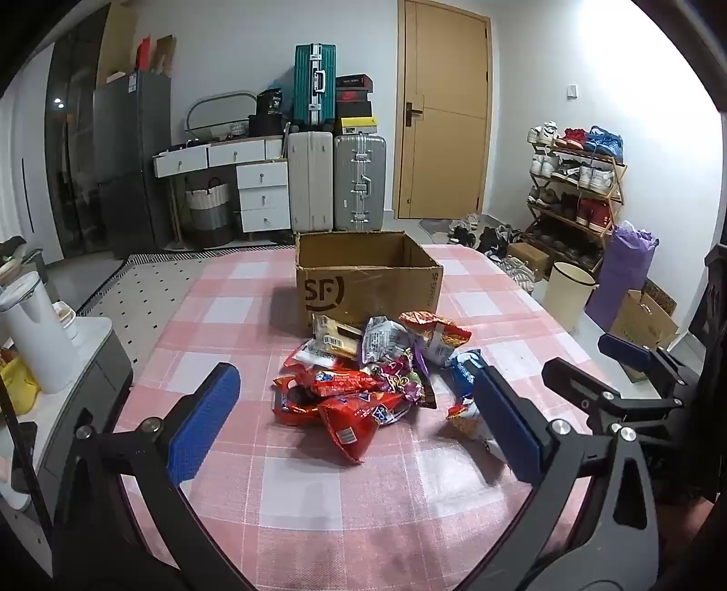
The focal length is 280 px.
Need depth of the open cardboard box at pixel (363, 277) from the camera. -> ~0.46m
I need to know which is nearer the camera, the white drawer desk at pixel (255, 181) or the door at pixel (443, 108). -> the white drawer desk
How much distance separates the camera from the table stand suitcases at pixel (336, 181)? -> ~2.30m
Compare the depth of the pink checked tablecloth at pixel (317, 490) and the cream bin at pixel (567, 296). Which is farther? -> the cream bin
Which of pixel (191, 496) and the shoe rack at pixel (577, 181) is at the front, depth-wise? -> pixel (191, 496)
Can you tell how far pixel (301, 102) is from the camera? -> ~1.98m
How far away from the viewer does pixel (502, 210) sit? -> ~2.99m
